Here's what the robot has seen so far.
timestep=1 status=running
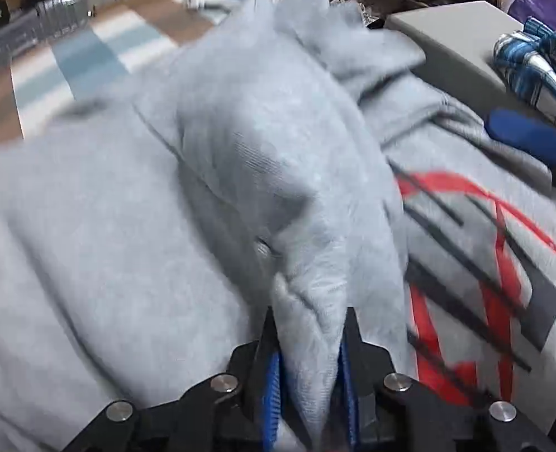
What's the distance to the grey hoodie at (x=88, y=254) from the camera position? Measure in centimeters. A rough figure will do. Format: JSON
{"result_cm": 13}
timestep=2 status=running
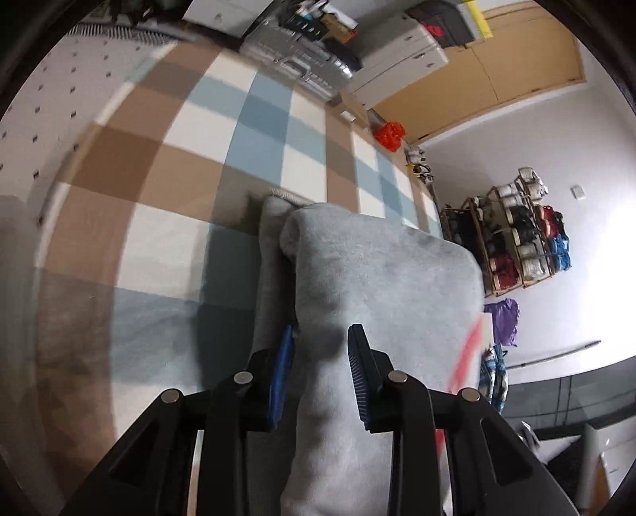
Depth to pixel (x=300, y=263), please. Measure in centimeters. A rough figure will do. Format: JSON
{"result_cm": 14}
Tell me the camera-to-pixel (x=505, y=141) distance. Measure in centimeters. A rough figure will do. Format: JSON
{"result_cm": 127}
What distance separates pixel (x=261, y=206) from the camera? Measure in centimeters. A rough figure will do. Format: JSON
{"result_cm": 20}
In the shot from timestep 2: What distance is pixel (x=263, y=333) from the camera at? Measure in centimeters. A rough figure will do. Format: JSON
{"result_cm": 14}
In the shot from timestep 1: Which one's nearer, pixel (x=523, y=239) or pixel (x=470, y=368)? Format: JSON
{"result": "pixel (x=470, y=368)"}
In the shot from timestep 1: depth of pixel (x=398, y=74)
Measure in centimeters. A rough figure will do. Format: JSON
{"result_cm": 25}
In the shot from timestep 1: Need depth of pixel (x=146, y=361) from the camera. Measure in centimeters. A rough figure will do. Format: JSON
{"result_cm": 11}
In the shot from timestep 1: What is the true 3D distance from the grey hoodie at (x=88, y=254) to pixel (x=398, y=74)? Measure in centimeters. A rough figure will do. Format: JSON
{"result_cm": 25}
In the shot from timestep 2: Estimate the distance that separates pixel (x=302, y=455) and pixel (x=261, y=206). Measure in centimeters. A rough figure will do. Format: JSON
{"result_cm": 18}
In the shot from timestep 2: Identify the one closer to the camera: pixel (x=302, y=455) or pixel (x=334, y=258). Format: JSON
{"result": "pixel (x=302, y=455)"}
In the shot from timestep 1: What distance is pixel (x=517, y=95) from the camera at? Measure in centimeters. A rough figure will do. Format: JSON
{"result_cm": 25}
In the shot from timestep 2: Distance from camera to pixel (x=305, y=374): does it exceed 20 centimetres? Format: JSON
{"result": false}
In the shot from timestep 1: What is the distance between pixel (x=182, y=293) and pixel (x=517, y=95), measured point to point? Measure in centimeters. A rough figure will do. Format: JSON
{"result_cm": 32}
